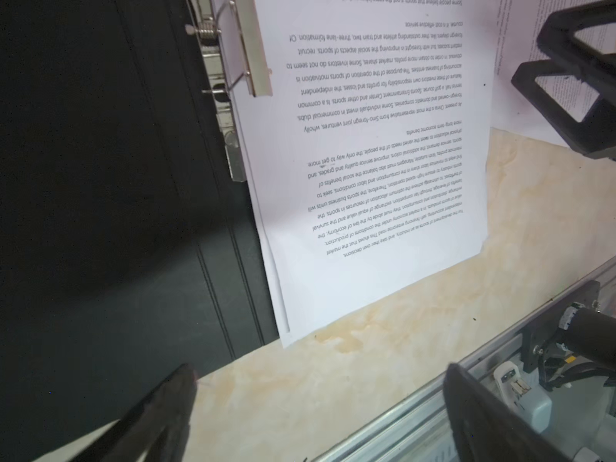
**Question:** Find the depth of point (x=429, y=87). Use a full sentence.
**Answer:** The distance between the lens and point (x=429, y=87) is 18.6 cm.

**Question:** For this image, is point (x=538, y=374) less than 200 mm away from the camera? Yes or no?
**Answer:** no

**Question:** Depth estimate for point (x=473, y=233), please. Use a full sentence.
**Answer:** Along the camera's viewing axis, point (x=473, y=233) is 24.3 cm out.

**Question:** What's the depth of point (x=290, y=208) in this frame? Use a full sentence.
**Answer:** Point (x=290, y=208) has a depth from the camera of 16.0 cm.

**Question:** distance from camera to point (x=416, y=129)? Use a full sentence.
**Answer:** Looking through the camera, point (x=416, y=129) is about 18.9 cm away.

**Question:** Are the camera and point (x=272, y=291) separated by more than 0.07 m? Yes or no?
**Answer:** yes

